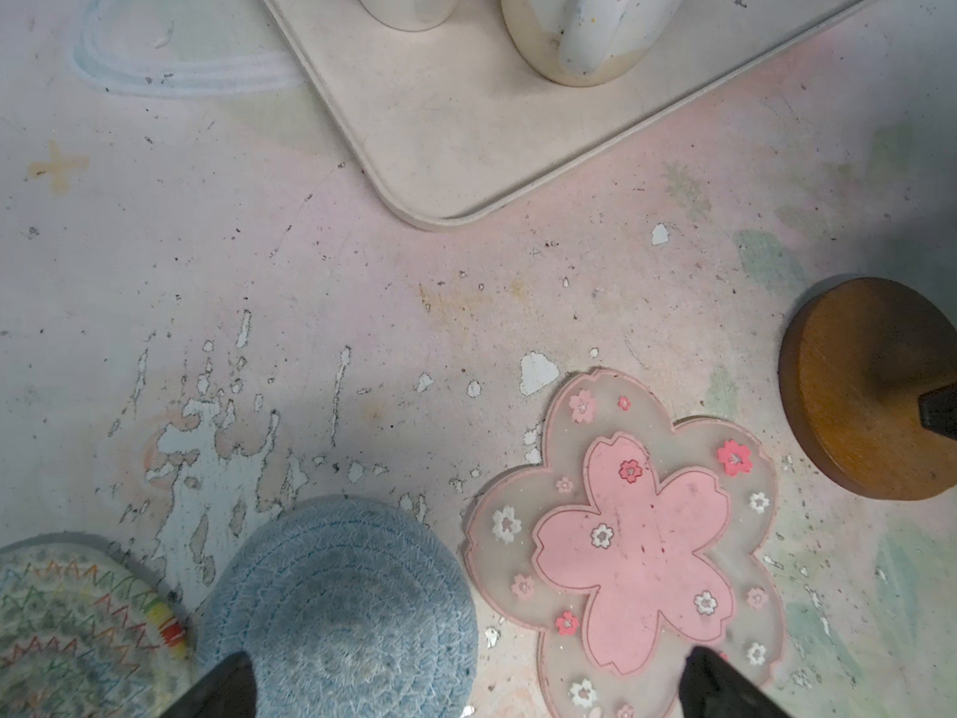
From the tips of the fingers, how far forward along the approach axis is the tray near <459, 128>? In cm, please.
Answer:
19.4cm.
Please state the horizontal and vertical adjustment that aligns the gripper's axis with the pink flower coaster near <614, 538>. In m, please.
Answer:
Right 0.070m / down 0.052m.
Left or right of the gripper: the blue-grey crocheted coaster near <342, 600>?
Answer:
Left.
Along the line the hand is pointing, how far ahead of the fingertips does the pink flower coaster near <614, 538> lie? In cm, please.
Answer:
9.4cm.
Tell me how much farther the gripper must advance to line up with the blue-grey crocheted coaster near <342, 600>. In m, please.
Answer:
0.066m.
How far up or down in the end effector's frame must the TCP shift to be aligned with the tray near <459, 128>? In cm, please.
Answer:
Up 10.8cm.
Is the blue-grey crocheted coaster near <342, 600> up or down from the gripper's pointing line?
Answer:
Down.
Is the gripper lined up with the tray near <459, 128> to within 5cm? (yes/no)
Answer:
No.
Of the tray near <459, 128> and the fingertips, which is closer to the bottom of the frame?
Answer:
The fingertips.
